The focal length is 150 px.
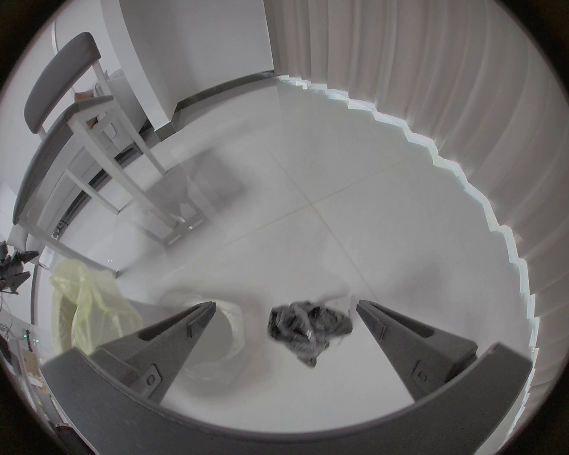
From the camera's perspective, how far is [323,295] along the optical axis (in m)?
0.31

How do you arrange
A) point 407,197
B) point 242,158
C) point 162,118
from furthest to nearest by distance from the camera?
point 162,118 > point 242,158 > point 407,197

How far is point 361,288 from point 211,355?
367mm

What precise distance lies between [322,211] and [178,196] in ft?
1.70

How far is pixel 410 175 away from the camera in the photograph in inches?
17.52

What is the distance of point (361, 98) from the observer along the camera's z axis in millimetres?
719

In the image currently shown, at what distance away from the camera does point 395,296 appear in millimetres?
282

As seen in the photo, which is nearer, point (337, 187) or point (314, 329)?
point (314, 329)

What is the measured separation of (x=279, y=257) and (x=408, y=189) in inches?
18.55

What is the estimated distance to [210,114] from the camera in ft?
2.98

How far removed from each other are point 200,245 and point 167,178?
1.461 feet

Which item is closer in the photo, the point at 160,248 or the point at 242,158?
the point at 160,248

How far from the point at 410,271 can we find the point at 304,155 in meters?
0.49

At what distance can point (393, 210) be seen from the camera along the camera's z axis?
15.17 inches

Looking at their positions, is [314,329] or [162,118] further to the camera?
[162,118]

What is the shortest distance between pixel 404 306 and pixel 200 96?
215.6 cm

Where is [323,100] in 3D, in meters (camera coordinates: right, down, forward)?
(0.259, -0.842, 0.820)

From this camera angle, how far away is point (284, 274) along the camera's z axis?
1.110ft

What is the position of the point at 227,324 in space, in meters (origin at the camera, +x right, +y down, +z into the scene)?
(-0.126, 0.213, 0.294)

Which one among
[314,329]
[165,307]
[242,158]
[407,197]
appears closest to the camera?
[314,329]

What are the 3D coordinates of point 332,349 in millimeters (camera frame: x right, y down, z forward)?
(98, 242, 251)

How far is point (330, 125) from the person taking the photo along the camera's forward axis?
0.63 metres

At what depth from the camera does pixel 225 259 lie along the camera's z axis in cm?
37.0
